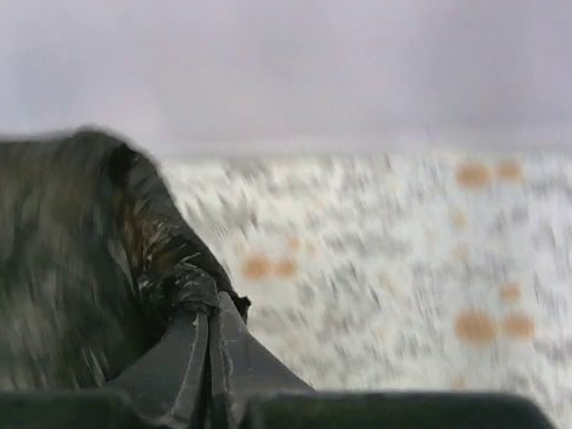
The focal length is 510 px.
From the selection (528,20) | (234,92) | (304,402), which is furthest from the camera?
(234,92)

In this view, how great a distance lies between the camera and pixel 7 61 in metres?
0.72

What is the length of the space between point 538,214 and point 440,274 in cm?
13.1

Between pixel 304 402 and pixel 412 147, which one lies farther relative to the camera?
pixel 412 147

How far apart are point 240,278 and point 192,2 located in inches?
13.44

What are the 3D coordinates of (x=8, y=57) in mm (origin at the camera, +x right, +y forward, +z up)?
(-412, 710, 234)

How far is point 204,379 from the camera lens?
8.5cm

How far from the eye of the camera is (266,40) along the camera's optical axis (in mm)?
623

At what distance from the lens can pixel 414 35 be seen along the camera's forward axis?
0.59 meters

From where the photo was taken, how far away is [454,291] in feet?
1.92

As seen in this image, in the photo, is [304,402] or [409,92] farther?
[409,92]

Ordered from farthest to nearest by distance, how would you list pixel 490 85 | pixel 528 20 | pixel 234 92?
pixel 234 92 → pixel 490 85 → pixel 528 20

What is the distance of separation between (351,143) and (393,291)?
24.0 cm

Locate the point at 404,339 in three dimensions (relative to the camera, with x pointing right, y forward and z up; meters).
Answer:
(0.125, 0.564, -0.136)

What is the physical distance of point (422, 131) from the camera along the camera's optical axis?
0.71 meters

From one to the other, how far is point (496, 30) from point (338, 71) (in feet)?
0.56

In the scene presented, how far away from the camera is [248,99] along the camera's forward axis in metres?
0.71

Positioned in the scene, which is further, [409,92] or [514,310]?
[409,92]

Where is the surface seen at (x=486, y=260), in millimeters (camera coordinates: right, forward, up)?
(219, 598, -52)

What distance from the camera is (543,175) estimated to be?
64.5cm

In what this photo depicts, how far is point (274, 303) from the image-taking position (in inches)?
24.58

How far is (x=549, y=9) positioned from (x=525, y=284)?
0.28m

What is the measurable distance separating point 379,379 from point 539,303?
182 millimetres
